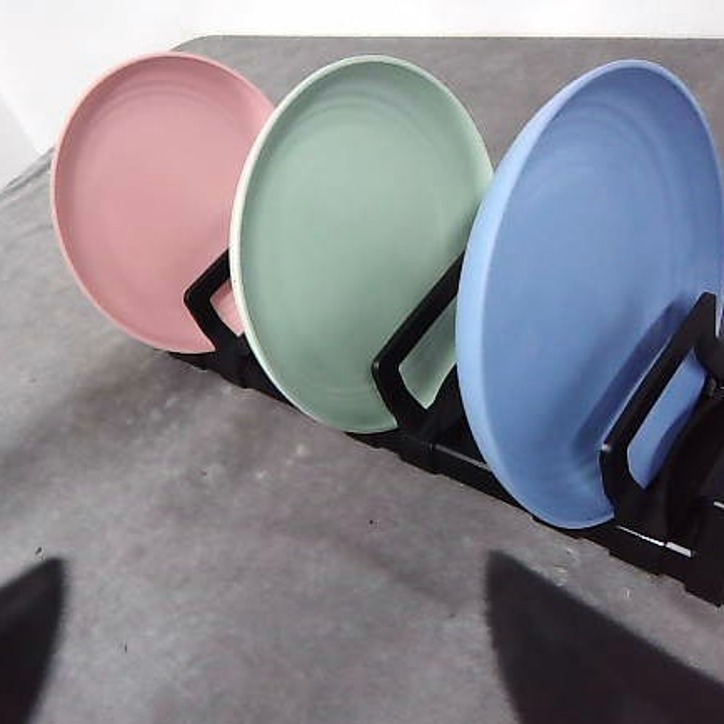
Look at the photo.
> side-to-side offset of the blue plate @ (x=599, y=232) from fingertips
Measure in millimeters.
Right 149 mm.
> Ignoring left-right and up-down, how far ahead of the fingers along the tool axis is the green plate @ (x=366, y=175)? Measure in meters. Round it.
0.33 m.
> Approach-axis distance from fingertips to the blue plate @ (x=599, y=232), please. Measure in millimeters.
246 mm.
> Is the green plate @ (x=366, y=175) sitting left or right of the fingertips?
Right.
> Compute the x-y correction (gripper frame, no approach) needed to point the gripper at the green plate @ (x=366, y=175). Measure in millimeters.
Right 51 mm, up 36 mm.
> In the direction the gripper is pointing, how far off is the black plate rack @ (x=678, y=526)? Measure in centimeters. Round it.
20 cm.
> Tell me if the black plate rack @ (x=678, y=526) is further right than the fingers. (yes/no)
Yes.
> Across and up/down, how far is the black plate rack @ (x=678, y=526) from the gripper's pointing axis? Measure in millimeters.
Right 184 mm, down 108 mm.
